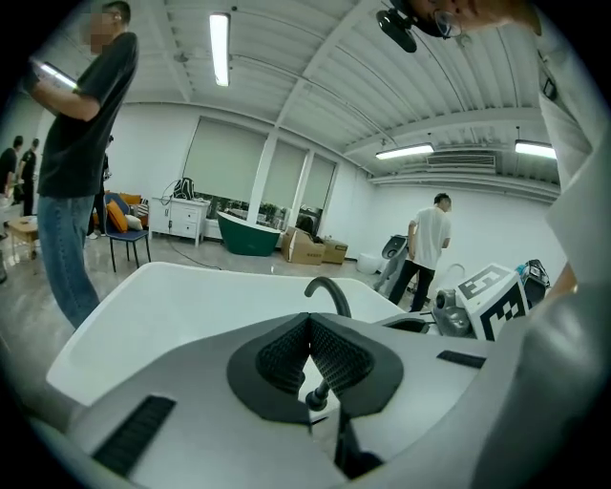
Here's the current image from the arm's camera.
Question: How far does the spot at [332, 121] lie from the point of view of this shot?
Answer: Approx. 7.0 feet.

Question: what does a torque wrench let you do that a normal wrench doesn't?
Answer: it lets you tighten a bolt to a set amount of torque.

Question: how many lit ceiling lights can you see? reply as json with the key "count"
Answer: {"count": 3}

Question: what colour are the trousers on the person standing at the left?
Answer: blue

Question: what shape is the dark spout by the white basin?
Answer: curved like a hook

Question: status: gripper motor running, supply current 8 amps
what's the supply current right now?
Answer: the supply current is 8 amps.

